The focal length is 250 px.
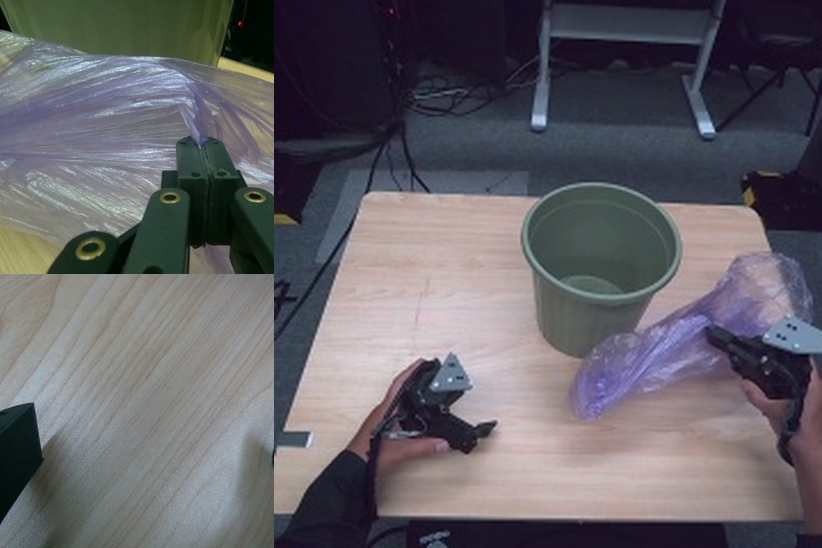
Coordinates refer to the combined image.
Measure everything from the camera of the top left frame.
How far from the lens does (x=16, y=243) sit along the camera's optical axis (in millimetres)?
207

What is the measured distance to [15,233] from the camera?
0.21 meters

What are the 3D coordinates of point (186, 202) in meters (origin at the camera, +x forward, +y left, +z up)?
(0.066, -0.014, -0.018)

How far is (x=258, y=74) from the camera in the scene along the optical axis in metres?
0.41

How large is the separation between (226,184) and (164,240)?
3.1 cm

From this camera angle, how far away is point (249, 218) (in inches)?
2.28

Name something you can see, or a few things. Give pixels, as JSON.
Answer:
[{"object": "bucket", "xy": [118, 27]}, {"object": "bag", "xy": [77, 142]}]

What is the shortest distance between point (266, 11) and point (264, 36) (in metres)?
0.16

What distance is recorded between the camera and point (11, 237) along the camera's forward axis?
0.691 ft

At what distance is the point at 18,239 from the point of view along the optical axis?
209mm

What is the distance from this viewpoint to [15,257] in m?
0.20

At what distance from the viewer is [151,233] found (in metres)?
0.06

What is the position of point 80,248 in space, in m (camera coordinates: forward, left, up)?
(0.058, 0.012, -0.025)
